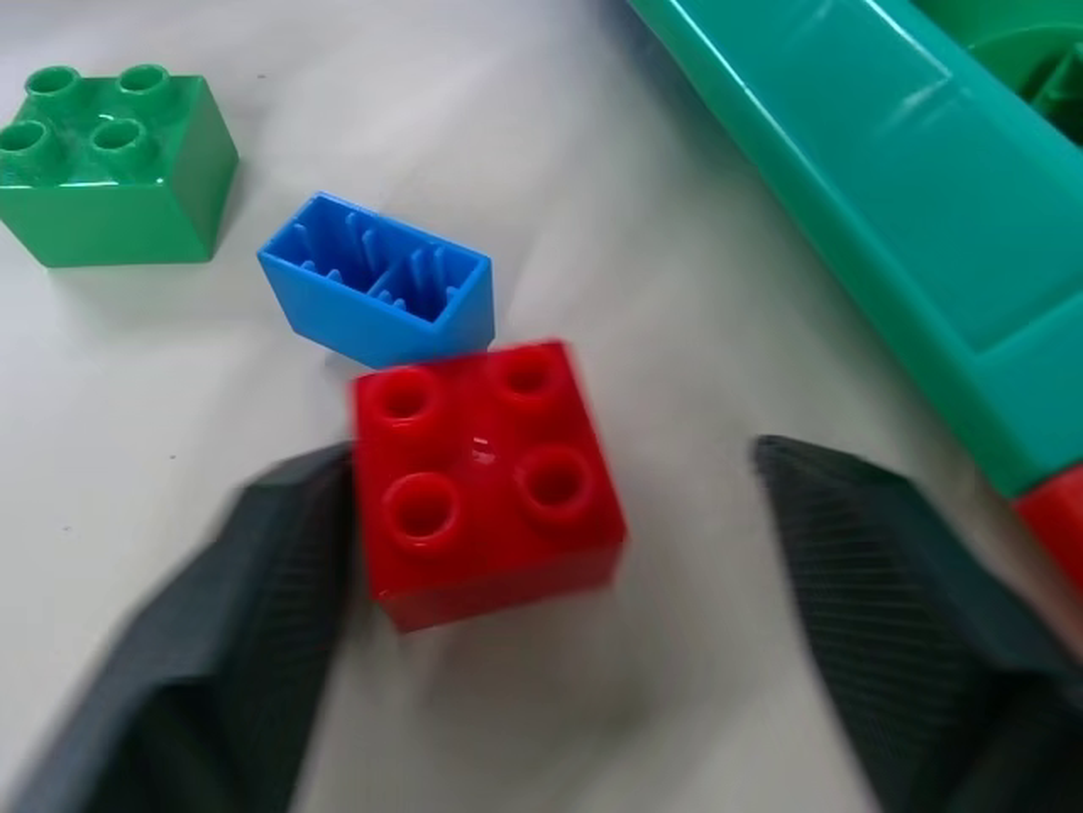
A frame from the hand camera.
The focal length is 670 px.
Question: I'd like to know the width of the small red block at pixel 491,508.
1) 2.6 inches
2) 1.2 inches
Answer: 2)

Question: Checking: how far is the studded green block at pixel 119,165 from my camera right now?
1) 1.7 inches
2) 4.4 inches
3) 7.0 inches
4) 2.7 inches
Answer: 2)

